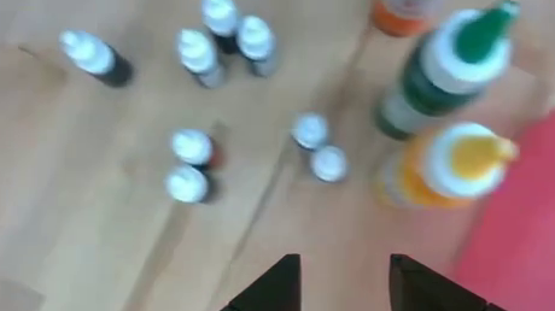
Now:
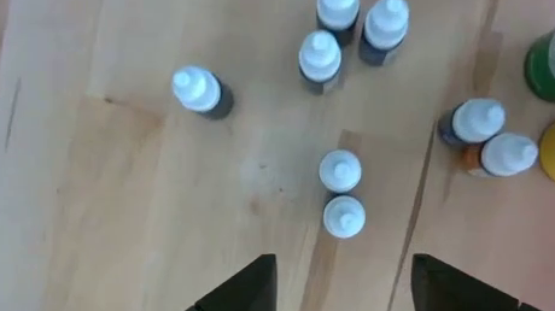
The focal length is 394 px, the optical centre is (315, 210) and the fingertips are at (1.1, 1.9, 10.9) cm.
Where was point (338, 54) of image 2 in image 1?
[207, 52]
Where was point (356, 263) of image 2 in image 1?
[204, 232]
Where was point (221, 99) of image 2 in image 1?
[115, 68]
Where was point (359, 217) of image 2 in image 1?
[201, 187]
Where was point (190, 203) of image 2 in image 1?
[73, 151]
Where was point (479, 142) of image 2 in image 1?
[310, 149]
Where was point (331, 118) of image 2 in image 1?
[209, 108]
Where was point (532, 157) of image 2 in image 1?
[344, 168]
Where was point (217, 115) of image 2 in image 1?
[111, 81]
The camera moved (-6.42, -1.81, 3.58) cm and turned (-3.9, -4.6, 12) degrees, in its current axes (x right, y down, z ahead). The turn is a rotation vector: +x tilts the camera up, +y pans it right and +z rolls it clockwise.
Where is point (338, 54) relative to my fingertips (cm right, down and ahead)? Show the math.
Match in image 1: (207, 52)
Lens distortion: small
Corrected for the turn = (207, 52) rotated by (3.9, 4.6, -12) degrees = (204, 47)
Shift in x = 204 - 338 = -134 px
Pixels from centre = 204 - 315 = -111 px
Depth = (focal length * move right - pixels from centre * move ahead) / shift = (394 * (-6.42) - (-111) * 3.58) / (-134) = (-2529.48 - (-397.38)) / (-134) = -2132.1 / (-134) = 15.9 cm
Right of the camera = (x - centre x) * depth / focal length = (338 - 315) * 15.9 / 394 = 0.9 cm
Down from the camera = (y - centre y) * depth / focal length = (54 - 210) * 15.9 / 394 = -6.3 cm
From the fingertips = (right, down, depth) - fingertips = (0.9, -6.3, 15.9) - (1.1, 1.9, 10.9) = (-0.2, -8.2, 5.0) cm
If I closed now, would that point be between the fingertips? no
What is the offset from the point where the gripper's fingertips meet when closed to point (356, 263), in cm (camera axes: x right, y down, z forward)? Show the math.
Match in image 1: (204, 232)
Lens distortion: small
Corrected for the turn = (204, 232) rotated by (3.9, 4.6, -12) degrees = (242, 224)
Shift in x = 242 - 356 = -114 px
Pixels from centre = 242 - 315 = -73 px
Depth = (focal length * move right - pixels from centre * move ahead) / shift = (394 * (-6.42) - (-73) * 3.58) / (-114) = (-2529.48 - (-261.34)) / (-114) = -2268.14 / (-114) = 19.9 cm
Right of the camera = (x - centre x) * depth / focal length = (356 - 315) * 19.9 / 394 = 2.1 cm
Down from the camera = (y - centre y) * depth / focal length = (263 - 210) * 19.9 / 394 = 2.7 cm
From the fingertips = (right, down, depth) - fingertips = (2.1, 2.7, 19.9) - (1.1, 1.9, 10.9) = (1.0, 0.8, 9.0) cm
If I closed now, would that point be between the fingertips? no
